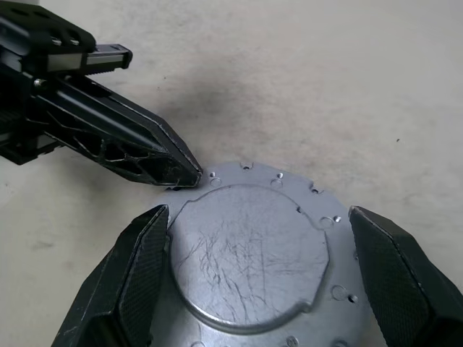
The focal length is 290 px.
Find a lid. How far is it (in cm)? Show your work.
Location: (249, 249)
Endpoints: (168, 254), (354, 254)
Apparent size = 354 - 168 = 186 px
Physical size ≈ 6.3 cm
Depth = focal length · physical size / apparent size = 290 · 6.3 / 186 = 9.8 cm
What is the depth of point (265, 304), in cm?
8.4
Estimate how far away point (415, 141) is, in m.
0.167
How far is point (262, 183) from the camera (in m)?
0.115
